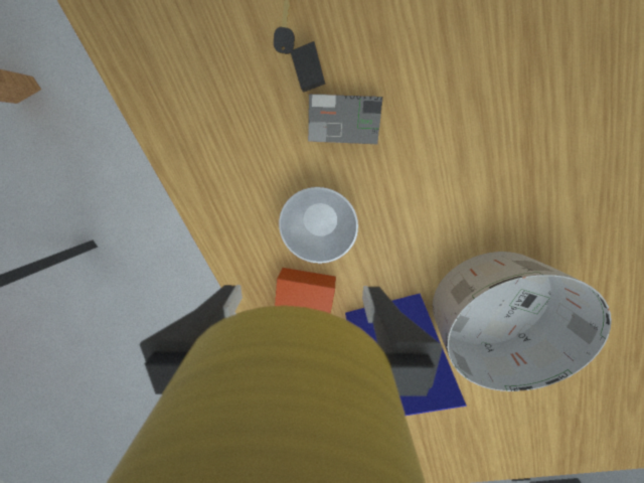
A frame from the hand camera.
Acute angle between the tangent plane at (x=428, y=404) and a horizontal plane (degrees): 61
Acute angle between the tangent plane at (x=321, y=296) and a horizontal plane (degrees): 0
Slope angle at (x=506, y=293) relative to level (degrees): 0
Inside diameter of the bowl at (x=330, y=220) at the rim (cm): 11
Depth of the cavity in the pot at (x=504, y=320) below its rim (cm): 9
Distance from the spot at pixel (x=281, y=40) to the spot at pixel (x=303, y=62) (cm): 5
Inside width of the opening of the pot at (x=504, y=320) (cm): 20
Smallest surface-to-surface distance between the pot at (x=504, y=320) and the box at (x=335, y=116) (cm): 24
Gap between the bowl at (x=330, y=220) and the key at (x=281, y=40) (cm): 17
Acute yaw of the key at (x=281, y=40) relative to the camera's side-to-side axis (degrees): 81
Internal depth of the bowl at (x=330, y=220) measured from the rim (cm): 4
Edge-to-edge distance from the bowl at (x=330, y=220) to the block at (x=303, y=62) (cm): 12
